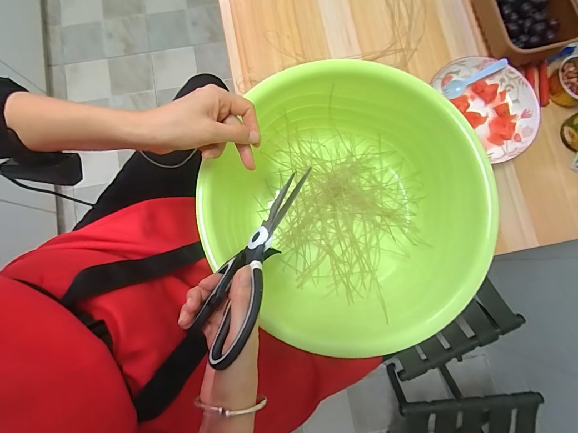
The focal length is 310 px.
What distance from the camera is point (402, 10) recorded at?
553mm

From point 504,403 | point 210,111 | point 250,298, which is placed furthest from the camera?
point 504,403

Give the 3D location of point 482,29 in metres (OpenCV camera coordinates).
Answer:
(0.334, -0.322, 0.542)

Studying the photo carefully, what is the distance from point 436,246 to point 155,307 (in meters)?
0.377

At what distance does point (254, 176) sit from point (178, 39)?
905 mm

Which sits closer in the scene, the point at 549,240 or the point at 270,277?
the point at 270,277

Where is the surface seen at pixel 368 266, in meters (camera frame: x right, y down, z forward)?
(0.121, 0.076, 0.476)

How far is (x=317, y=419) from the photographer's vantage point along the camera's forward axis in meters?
0.941

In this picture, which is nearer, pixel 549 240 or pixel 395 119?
pixel 395 119

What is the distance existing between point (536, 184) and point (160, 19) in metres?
1.243

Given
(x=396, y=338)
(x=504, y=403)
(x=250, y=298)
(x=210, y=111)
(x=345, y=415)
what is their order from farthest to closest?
(x=345, y=415) > (x=504, y=403) > (x=396, y=338) > (x=210, y=111) > (x=250, y=298)

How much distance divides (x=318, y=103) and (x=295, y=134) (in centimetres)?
5.8

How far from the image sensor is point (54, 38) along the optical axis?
1.129 meters

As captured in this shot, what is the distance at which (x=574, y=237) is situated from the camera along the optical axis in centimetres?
50.7

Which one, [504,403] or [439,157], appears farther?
[504,403]

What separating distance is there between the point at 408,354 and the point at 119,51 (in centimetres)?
128.6

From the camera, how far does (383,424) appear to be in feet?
2.974

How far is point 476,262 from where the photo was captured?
0.383 m

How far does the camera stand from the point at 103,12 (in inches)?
44.63

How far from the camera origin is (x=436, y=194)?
45.7 cm

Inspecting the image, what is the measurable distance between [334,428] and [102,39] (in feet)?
4.921

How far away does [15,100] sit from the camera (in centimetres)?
25.9

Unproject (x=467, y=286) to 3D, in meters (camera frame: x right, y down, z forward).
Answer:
(0.213, 0.084, 0.376)
